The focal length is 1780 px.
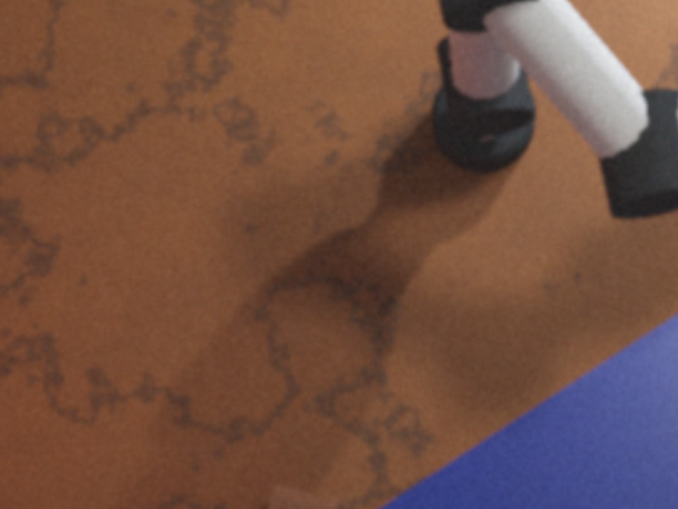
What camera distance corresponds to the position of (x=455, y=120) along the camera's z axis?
1.255 m

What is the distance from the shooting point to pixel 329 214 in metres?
1.359

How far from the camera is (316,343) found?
4.378ft

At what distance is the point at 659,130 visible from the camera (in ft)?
3.554

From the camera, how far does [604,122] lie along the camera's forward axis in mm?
1082

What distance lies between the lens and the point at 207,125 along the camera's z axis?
1384 millimetres

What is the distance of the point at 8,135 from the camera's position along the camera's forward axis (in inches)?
54.81
